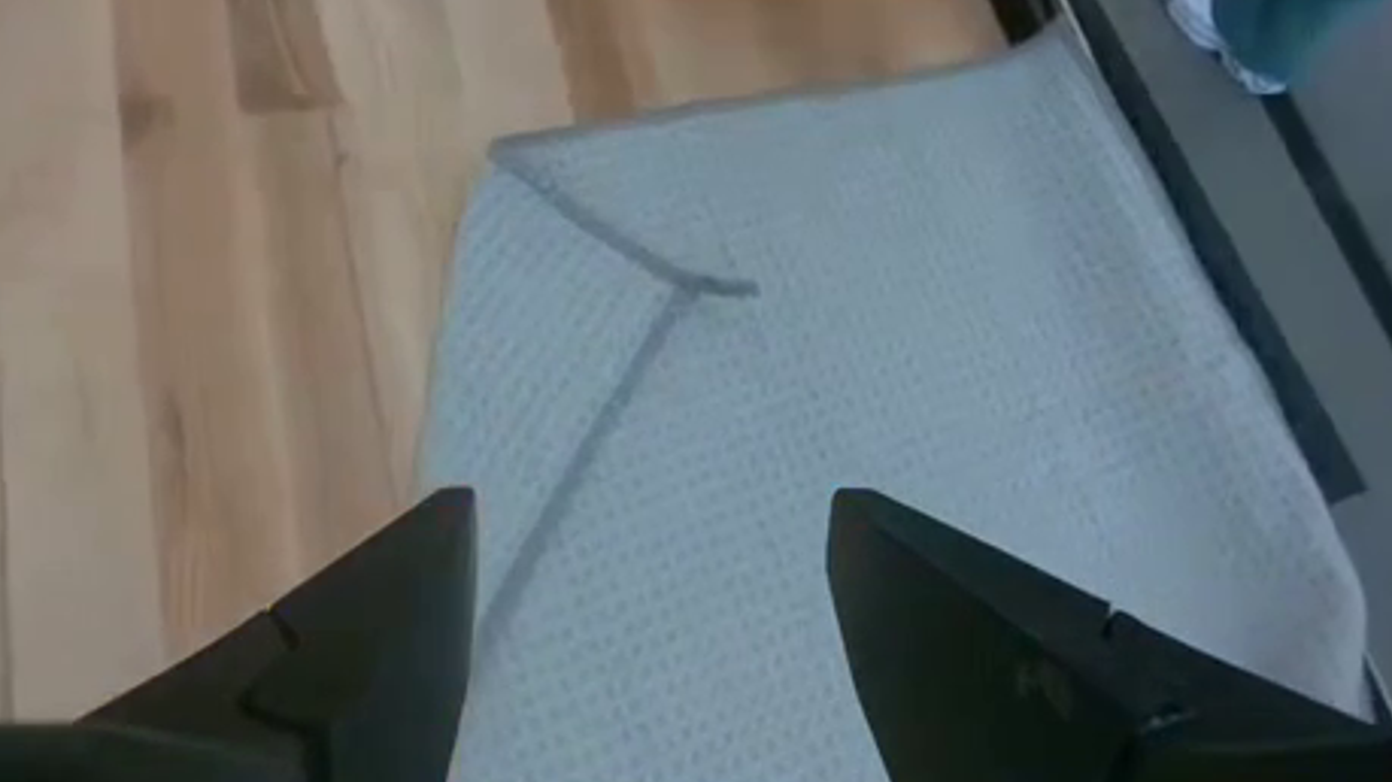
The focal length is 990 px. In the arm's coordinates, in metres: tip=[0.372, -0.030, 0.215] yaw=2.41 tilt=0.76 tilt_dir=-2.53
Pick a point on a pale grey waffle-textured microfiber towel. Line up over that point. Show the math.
Pale grey waffle-textured microfiber towel: pixel (811, 292)
Going straight down, the gripper lands at: (448, 668)
Offset right in the image ≈ 0.140 m
Offset up in the image ≈ 0.146 m
Image right, in the arm's axes = (cos(yaw), sin(yaw)) = (cos(2.41), sin(2.41)) = (-0.744, 0.668)
Image up, in the arm's axes = (-sin(yaw), cos(yaw)) = (-0.668, -0.744)
Move = offset right · image right + offset up · image up = 0.140 · (-0.744, 0.668) + 0.146 · (-0.668, -0.744) = (-0.202, -0.015) m
Goal = tip + move = (0.372, -0.030) + (-0.202, -0.015) = (0.170, -0.045) m
Distance to move = √((-0.202)² + (-0.015)²) = 0.203 m
Lined up before the move (within 0.02 m)? 0.203 ≥ 0.02, so no
